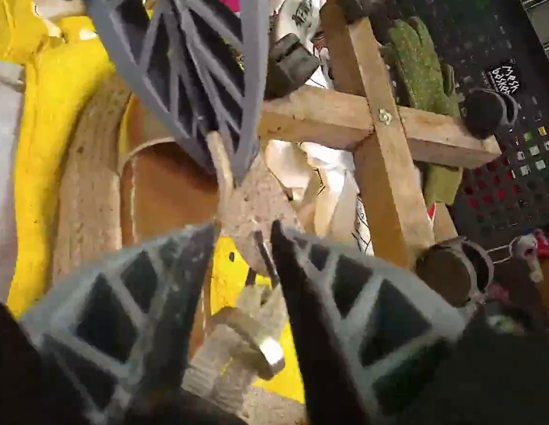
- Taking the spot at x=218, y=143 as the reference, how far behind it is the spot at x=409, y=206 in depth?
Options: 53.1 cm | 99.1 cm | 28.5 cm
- 28.5 cm
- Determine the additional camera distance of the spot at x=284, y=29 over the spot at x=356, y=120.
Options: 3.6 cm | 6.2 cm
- 6.2 cm
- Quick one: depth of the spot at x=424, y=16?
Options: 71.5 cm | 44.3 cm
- 71.5 cm
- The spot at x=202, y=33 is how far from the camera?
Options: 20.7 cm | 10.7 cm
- 10.7 cm
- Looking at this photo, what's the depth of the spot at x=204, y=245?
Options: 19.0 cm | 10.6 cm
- 10.6 cm
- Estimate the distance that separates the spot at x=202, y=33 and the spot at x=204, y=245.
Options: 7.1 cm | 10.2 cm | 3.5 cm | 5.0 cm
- 5.0 cm
